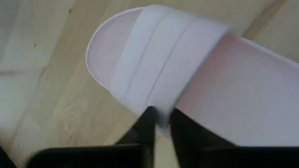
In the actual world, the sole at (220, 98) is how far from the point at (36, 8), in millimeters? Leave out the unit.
277
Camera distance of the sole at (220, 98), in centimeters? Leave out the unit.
12.8
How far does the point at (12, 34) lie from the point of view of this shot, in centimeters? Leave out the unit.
25.4
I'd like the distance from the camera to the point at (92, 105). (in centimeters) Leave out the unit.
21.1
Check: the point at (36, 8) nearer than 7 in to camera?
nope
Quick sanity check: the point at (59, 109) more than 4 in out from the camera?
yep
